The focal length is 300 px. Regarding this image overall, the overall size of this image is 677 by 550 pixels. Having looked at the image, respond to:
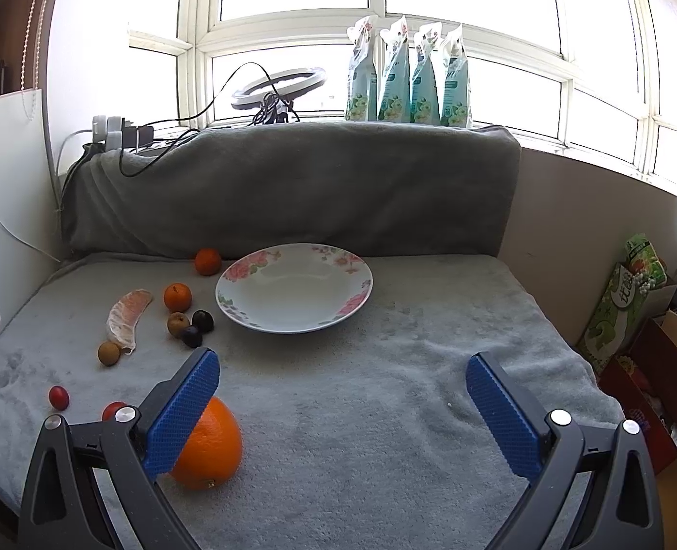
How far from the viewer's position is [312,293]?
0.353 meters

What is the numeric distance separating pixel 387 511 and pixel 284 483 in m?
0.071

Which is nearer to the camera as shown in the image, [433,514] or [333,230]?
[433,514]

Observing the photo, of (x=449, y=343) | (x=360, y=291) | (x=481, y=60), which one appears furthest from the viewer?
(x=481, y=60)

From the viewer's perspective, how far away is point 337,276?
1.209 feet

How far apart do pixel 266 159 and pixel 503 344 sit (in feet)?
1.174

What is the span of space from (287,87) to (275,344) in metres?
0.544

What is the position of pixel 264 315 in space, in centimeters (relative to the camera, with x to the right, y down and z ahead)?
(-8.0, 4.4, 31.6)

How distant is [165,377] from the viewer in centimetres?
24.0

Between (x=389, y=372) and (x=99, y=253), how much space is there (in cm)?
56.1

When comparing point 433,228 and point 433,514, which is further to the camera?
point 433,228

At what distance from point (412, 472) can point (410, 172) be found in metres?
0.346

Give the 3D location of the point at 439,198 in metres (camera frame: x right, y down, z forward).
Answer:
(0.142, -0.106, 0.392)

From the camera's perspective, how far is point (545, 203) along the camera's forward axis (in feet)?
1.304

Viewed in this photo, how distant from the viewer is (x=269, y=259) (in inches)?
15.40

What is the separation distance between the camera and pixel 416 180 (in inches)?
14.96

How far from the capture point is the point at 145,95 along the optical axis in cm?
68.6

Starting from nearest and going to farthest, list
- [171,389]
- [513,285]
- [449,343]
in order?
1. [171,389]
2. [449,343]
3. [513,285]

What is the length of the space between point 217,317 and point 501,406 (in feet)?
1.028

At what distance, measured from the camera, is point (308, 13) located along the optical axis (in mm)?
772

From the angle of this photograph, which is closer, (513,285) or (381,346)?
(381,346)

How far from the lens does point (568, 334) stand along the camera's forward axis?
545mm

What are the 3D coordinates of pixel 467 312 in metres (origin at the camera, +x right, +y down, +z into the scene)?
(0.148, 0.044, 0.321)
